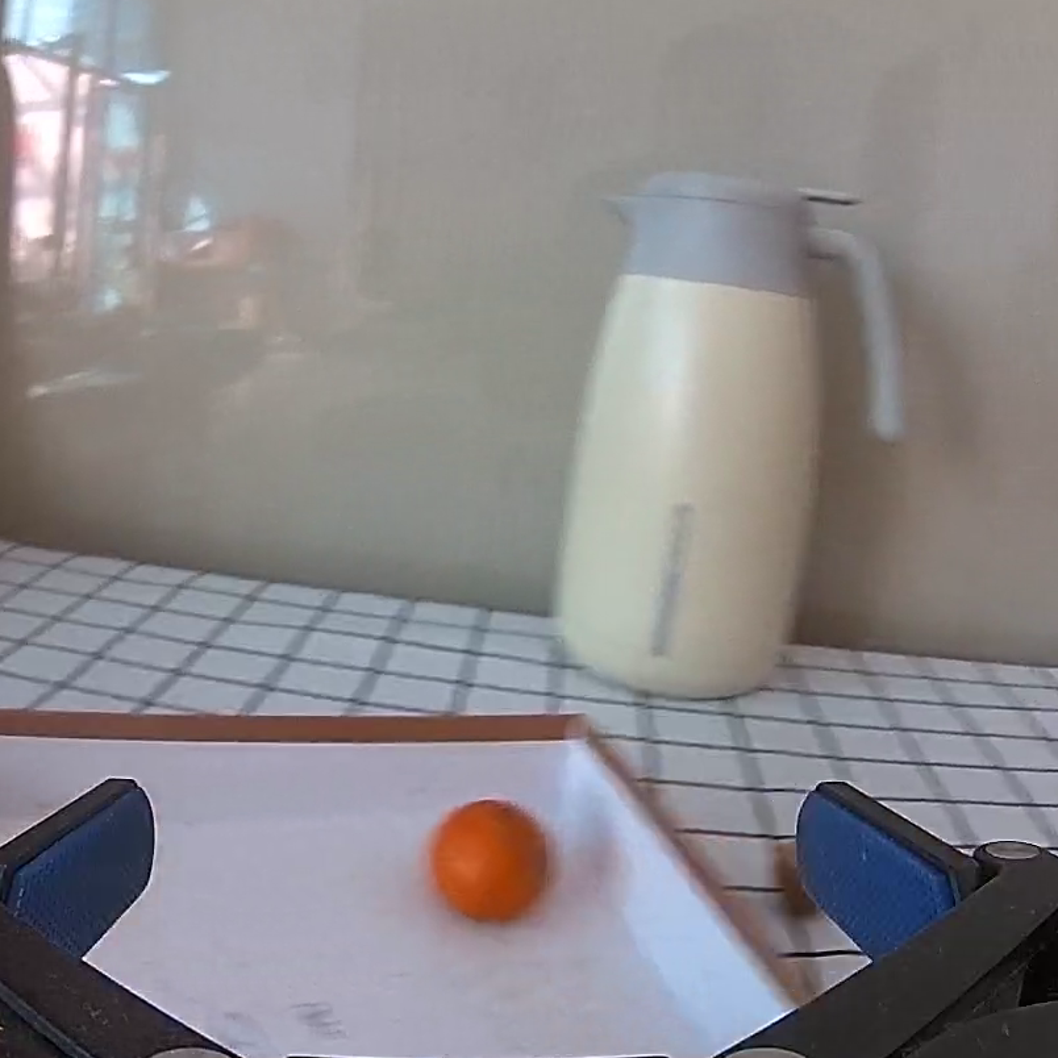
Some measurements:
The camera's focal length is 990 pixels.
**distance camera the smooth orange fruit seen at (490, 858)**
Its depth is about 12.1in.

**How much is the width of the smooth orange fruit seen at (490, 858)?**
The smooth orange fruit seen at (490, 858): about 1.5in.

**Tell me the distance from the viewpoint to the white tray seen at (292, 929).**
The camera is 11.8in from the white tray seen at (292, 929).

